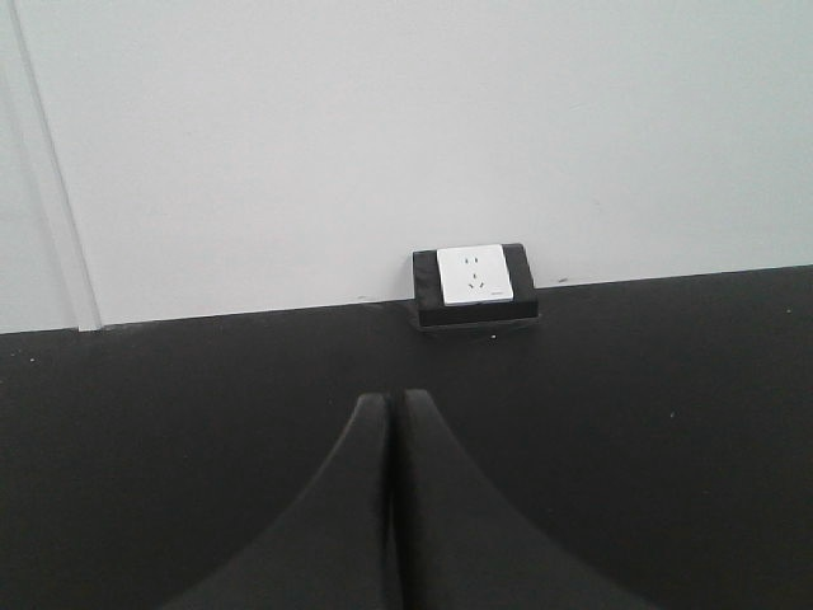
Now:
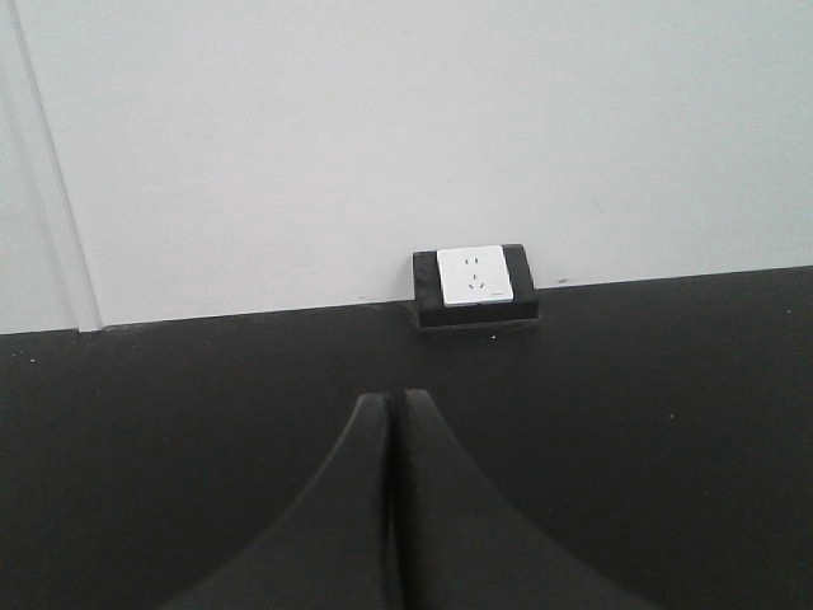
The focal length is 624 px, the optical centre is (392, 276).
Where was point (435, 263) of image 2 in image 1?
[434, 262]
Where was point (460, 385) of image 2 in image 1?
[460, 385]
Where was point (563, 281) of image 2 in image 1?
[563, 280]
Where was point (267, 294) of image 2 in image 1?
[267, 293]
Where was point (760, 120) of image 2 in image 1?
[760, 119]
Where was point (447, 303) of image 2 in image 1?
[447, 302]
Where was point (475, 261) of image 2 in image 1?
[475, 260]
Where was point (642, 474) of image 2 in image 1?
[642, 474]
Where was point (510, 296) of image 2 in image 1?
[509, 296]
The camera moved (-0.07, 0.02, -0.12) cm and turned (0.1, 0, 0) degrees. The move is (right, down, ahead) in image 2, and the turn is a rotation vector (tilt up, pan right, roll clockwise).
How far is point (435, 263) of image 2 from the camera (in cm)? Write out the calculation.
Same point in image 1: (434, 262)
Lens distortion: small
Without the rotation = (434, 262) rotated by (-0.1, 0, 0) degrees = (434, 263)
Parallax in x = 434 − 435 = -1 px, too small to triangulate
Depth ≈ 80.2 cm
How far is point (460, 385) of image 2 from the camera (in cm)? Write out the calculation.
Same point in image 1: (460, 385)
Lens distortion: small
Without the rotation = (460, 385) rotated by (-0.1, 0, 0) degrees = (460, 386)
Parallax in y = 386 − 385 = 1 px, too small to triangulate
Depth ≈ 63.5 cm
